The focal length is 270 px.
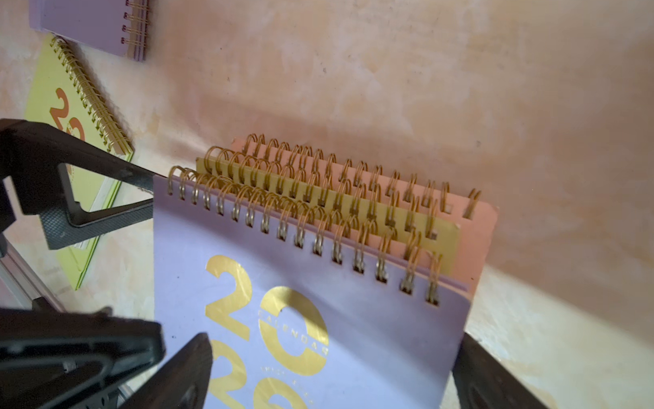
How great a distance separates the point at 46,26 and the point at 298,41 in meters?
0.276

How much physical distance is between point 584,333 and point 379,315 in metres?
0.091

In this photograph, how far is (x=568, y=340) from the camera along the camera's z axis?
0.116 m

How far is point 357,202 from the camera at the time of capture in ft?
0.397

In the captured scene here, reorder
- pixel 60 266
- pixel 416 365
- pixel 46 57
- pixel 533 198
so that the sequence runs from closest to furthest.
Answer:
pixel 416 365 < pixel 533 198 < pixel 46 57 < pixel 60 266

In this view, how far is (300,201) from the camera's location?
128 millimetres

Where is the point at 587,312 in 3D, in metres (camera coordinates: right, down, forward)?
(0.107, 0.041, 0.112)

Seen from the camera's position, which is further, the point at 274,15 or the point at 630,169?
the point at 274,15

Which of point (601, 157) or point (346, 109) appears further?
point (346, 109)

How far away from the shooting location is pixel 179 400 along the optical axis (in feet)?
0.269

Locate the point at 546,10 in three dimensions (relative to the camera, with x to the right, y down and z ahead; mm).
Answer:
(87, -71, 104)

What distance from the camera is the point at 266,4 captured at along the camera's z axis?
15.9cm

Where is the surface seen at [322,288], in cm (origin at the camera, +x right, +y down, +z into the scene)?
(-0.2, 3.0, 10.6)

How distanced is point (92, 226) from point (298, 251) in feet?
0.453

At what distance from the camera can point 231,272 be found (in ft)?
0.418

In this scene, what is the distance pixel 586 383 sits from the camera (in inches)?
4.53

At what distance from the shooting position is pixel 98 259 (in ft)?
0.960

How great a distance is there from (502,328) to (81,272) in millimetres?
400

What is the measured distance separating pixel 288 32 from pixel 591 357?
20.5 centimetres

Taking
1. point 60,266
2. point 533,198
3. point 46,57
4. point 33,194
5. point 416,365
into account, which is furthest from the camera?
point 60,266

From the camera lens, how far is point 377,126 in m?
0.139

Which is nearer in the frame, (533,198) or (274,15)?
(533,198)

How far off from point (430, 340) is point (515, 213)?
0.223 feet
